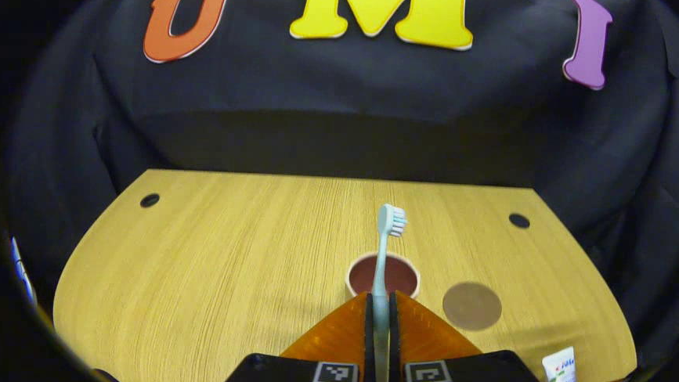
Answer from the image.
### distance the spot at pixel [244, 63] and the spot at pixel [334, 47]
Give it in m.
The spot at pixel [244, 63] and the spot at pixel [334, 47] are 0.205 m apart.

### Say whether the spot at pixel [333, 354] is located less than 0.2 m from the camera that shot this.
yes

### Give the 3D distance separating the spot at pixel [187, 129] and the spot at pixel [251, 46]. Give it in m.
The spot at pixel [251, 46] lies at a distance from the spot at pixel [187, 129] of about 0.302 m.

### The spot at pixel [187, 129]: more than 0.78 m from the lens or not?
no

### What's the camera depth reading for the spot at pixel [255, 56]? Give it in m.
Measured from the camera, the spot at pixel [255, 56] is 0.465 m away.

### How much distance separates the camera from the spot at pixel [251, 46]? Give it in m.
The distance from the camera to the spot at pixel [251, 46] is 0.450 m.

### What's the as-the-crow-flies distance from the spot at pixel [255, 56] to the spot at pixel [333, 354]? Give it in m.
The vector from the spot at pixel [255, 56] to the spot at pixel [333, 354] has a length of 0.595 m.

